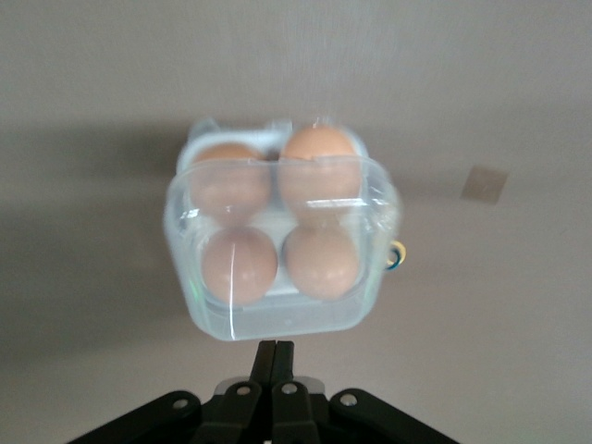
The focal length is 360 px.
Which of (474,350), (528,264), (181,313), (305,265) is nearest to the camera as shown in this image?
(305,265)

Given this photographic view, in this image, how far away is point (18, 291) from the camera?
0.746 ft

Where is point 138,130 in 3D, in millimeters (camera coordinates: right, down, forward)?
(-92, -55, 204)

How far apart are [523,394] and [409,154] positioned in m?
0.268

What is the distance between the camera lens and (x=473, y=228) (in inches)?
10.26

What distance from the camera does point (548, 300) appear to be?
29.7 centimetres

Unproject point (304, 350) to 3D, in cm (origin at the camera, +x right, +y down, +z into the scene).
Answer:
(0.5, 9.6, 27.8)

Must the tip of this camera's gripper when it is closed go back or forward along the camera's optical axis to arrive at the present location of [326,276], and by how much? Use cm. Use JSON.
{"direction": "forward", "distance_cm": 2.6}

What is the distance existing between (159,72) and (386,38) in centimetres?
13.0

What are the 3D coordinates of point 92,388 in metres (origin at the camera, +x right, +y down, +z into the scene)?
(-0.152, 0.119, 0.261)

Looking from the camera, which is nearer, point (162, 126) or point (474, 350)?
point (162, 126)

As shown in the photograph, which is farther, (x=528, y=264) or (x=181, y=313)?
(x=528, y=264)

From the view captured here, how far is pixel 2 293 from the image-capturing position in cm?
22.6

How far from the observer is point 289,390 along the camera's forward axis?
0.380ft

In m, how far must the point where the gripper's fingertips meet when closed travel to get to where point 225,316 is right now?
0.054

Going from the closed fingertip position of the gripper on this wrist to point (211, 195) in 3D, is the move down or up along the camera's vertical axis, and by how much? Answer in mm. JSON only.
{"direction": "up", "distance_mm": 77}

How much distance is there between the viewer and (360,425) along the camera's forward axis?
0.098 m

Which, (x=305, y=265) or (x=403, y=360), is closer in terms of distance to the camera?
(x=305, y=265)

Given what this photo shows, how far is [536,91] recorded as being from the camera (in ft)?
0.755

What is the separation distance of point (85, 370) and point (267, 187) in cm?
20.0

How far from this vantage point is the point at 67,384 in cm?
25.7

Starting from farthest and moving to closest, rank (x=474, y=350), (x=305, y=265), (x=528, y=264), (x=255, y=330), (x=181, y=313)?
(x=474, y=350)
(x=528, y=264)
(x=181, y=313)
(x=255, y=330)
(x=305, y=265)

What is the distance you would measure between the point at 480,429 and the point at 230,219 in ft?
1.086

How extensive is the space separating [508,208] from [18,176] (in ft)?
1.045

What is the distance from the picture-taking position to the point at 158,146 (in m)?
0.209

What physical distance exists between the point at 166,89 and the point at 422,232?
190 millimetres

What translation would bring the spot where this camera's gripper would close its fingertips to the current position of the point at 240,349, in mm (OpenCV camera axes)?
(-34, 30, 104)
